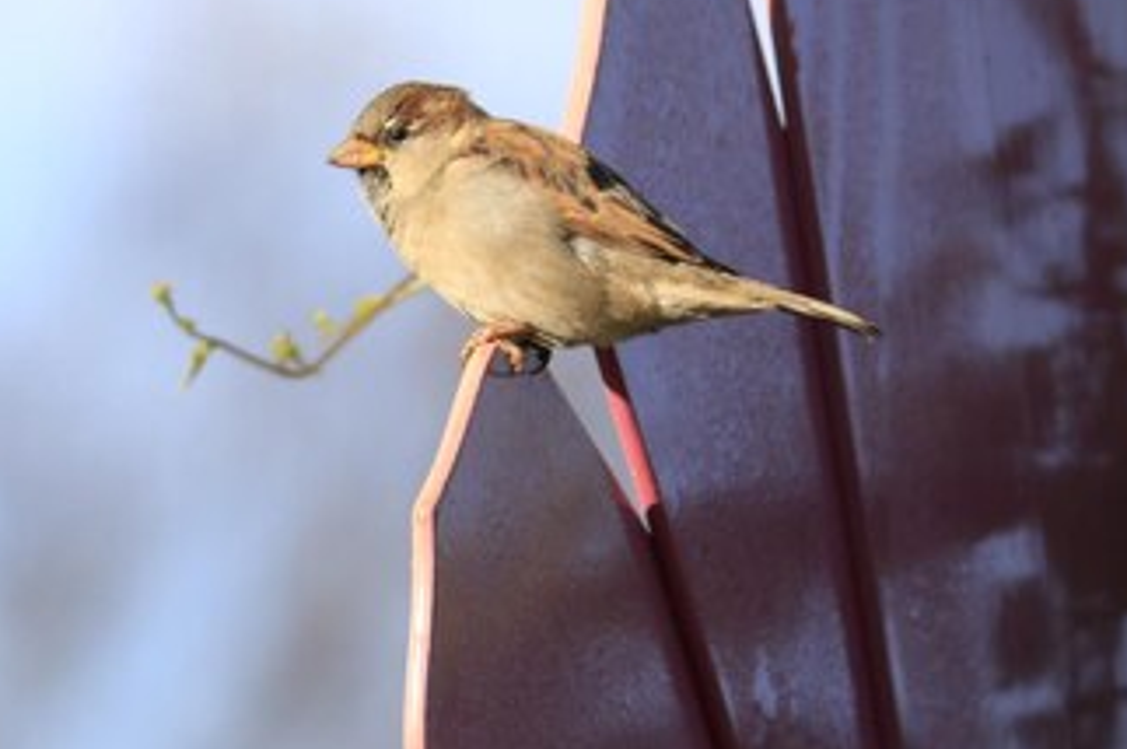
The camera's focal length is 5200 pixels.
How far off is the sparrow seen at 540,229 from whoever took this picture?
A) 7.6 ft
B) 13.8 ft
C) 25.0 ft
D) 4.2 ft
D
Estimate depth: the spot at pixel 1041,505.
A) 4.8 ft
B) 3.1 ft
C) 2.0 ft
A
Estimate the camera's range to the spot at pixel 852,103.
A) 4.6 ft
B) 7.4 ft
A
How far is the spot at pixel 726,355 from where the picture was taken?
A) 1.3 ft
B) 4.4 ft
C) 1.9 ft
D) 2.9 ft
B
